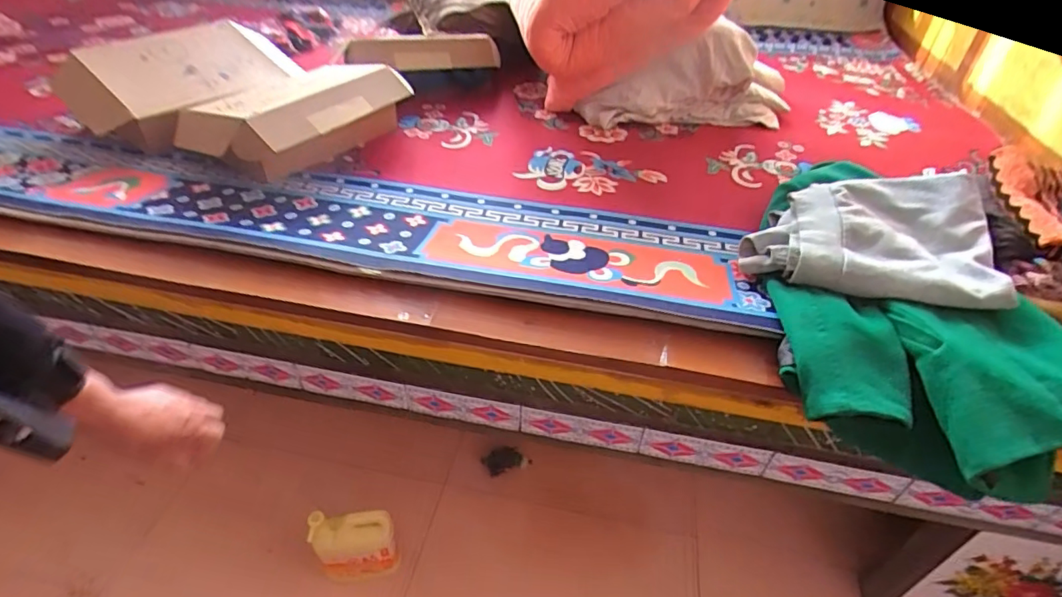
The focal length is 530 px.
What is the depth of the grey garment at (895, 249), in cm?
85.0
